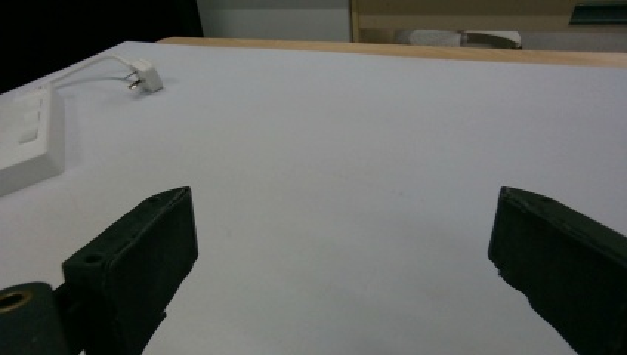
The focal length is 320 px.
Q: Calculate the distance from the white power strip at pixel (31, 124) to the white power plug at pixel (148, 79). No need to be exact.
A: 5 in
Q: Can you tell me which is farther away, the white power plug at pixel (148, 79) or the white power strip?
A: The white power plug
